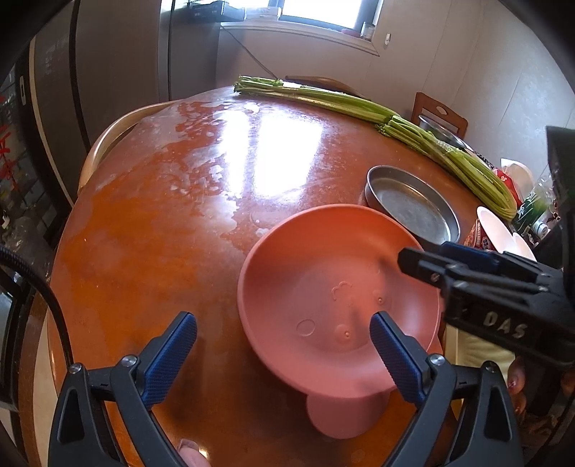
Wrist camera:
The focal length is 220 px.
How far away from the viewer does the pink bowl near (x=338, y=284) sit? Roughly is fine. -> 16 centimetres.
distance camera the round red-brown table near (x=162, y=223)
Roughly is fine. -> 17 centimetres.
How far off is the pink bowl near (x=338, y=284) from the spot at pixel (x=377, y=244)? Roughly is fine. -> 5 centimetres.
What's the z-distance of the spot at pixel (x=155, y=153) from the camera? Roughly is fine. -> 23 centimetres.
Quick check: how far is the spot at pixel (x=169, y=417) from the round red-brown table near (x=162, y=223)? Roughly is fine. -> 15 centimetres.
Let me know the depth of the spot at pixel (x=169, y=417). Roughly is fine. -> 9 centimetres.
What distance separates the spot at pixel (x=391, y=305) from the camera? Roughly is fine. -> 15 centimetres.
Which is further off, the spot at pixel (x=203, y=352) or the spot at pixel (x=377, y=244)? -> The spot at pixel (x=377, y=244).
